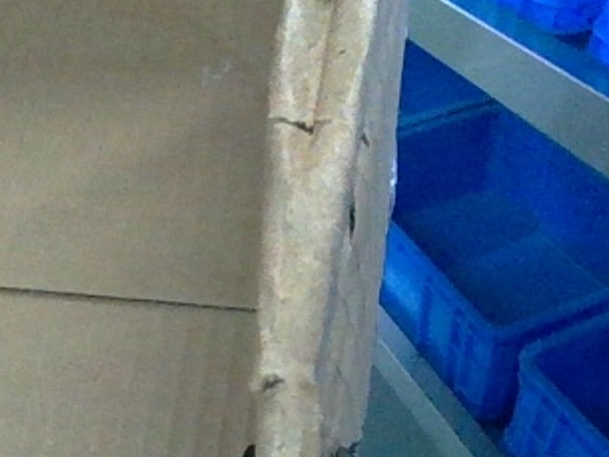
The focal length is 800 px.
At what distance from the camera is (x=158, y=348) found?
10.27 inches

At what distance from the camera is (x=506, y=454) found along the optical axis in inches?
40.80

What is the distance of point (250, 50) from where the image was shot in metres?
0.31

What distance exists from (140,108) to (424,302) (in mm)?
850

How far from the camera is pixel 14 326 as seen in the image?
10.53 inches

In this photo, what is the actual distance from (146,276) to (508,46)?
0.54 m

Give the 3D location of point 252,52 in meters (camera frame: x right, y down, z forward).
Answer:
(-0.020, -0.066, 0.305)

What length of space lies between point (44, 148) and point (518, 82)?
526 millimetres

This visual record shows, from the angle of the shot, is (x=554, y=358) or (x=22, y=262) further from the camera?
(x=554, y=358)

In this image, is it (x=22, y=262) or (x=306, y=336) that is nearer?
(x=306, y=336)

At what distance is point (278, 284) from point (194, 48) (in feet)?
0.82

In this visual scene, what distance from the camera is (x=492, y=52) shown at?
2.453 feet

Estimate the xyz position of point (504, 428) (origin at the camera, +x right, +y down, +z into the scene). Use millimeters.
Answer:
(259, 263, 1065)

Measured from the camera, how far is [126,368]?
25.8 centimetres

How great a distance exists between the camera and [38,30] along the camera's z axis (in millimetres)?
318

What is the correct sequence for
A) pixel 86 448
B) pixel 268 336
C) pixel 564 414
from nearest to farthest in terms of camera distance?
pixel 268 336 < pixel 86 448 < pixel 564 414

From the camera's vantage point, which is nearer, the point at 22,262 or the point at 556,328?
the point at 22,262

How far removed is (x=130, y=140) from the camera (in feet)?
0.97

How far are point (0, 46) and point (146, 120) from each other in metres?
0.07

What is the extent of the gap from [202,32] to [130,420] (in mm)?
150

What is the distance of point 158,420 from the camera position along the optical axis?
250mm

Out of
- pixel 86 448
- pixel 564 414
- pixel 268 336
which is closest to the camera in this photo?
pixel 268 336

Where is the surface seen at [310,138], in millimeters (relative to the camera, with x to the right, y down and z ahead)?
(0, -9, 79)
